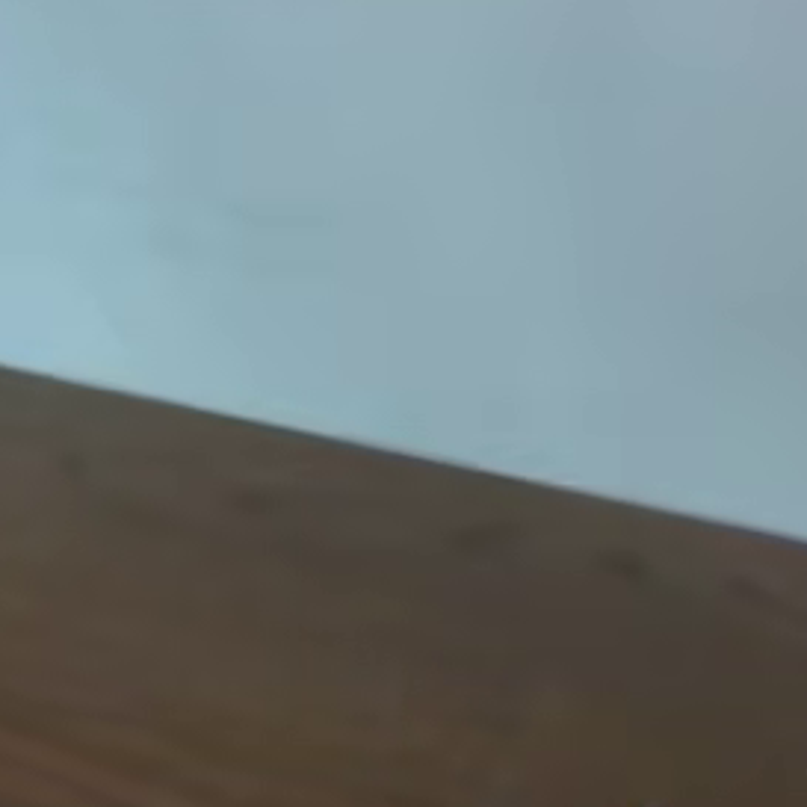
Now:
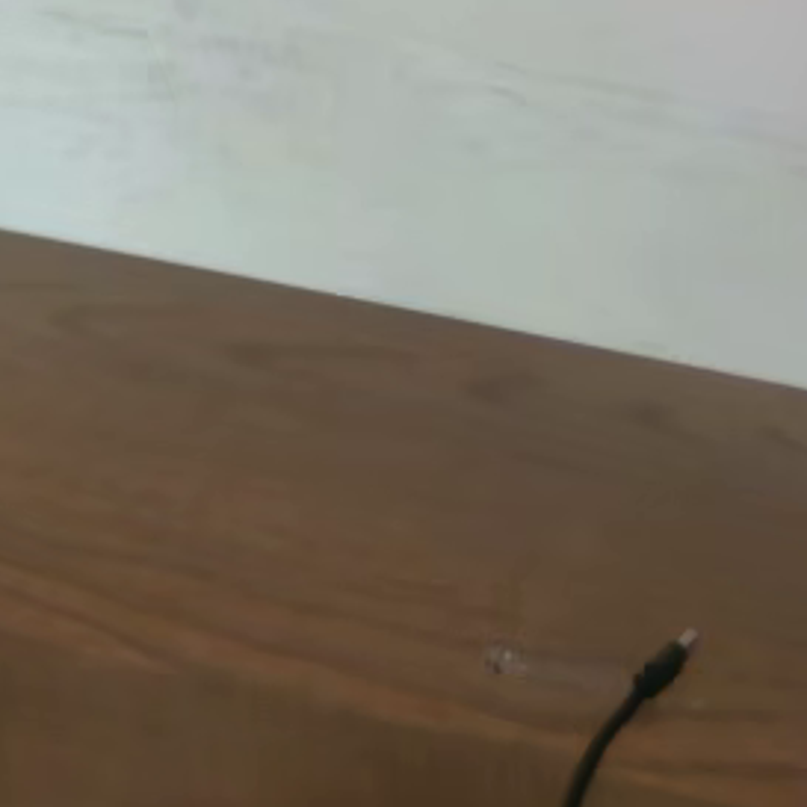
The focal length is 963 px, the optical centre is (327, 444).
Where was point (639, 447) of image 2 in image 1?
[616, 600]
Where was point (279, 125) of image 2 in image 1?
[279, 282]
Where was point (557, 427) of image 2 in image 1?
[537, 579]
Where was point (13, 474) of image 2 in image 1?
[18, 631]
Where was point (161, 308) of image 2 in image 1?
[164, 453]
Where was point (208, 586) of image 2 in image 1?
[197, 751]
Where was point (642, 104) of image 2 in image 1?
[618, 273]
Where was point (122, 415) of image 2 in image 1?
[123, 568]
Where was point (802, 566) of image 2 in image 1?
[767, 728]
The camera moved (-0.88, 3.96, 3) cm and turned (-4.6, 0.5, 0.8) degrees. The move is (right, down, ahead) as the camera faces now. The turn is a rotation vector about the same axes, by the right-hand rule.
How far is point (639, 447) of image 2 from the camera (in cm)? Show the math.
In image 1: (616, 600)
Lens distortion: small
With the camera's turn undone = (616, 600) rotated by (4.6, -0.5, -0.8) degrees = (606, 517)
Disparity in y = 517 - 447 = 70 px
Pixels from centre = 517 - 444 = 73 px
Depth = (focal length * move down - pixels from centre * move ahead) / disparity = (963 * 3.96 - 73 * 3) / 70 = (3813.48 - 219) / 70 = 3594.48 / 70 = 51.3 cm
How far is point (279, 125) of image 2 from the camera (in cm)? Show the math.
In image 1: (279, 282)
Lens distortion: small
With the camera's turn undone = (279, 282) rotated by (4.6, -0.5, -0.8) degrees = (267, 202)
Disparity in y = 202 - 125 = 77 px
Pixels from centre = 202 - 444 = -242 px
Depth = (focal length * move down - pixels from centre * move ahead) / disparity = (963 * 3.96 - (-242) * 3) / 77 = (3813.48 - (-726)) / 77 = 4539.48 / 77 = 59.0 cm
